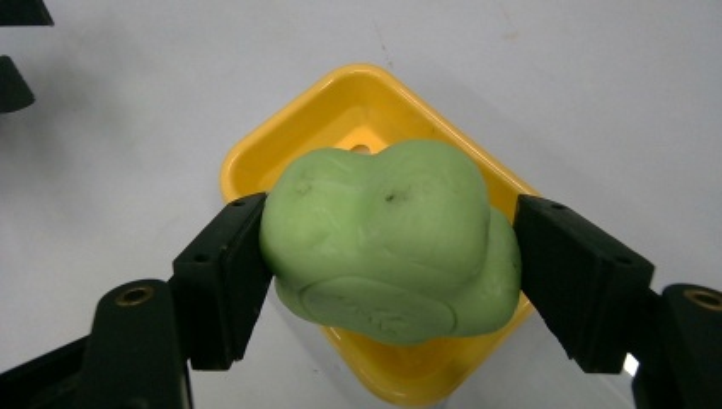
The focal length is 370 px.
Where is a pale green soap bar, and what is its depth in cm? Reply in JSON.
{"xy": [392, 244], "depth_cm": 6.8}
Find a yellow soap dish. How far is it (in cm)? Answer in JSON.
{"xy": [281, 142], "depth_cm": 17.4}
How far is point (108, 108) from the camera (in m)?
0.231
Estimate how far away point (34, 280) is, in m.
0.191
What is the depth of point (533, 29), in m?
0.213
